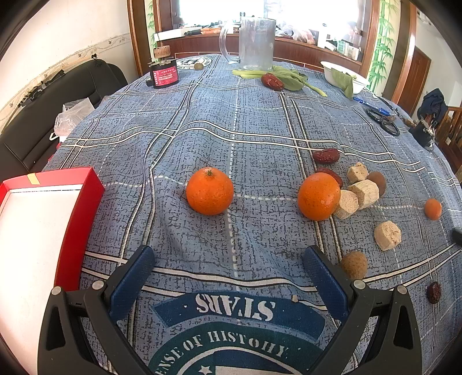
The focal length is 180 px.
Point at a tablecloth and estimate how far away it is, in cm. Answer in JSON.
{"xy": [231, 121], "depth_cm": 20.3}
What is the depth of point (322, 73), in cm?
41.7
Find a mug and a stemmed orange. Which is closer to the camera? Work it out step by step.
Mug: pixel (255, 43), depth: about 27.4 cm
Stemmed orange: pixel (209, 191), depth: about 11.1 cm
Depths: 11.1 < 27.4
Closer: stemmed orange
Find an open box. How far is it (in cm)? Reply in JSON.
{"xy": [78, 231], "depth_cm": 9.9}
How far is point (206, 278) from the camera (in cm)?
9.1
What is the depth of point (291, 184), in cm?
14.8
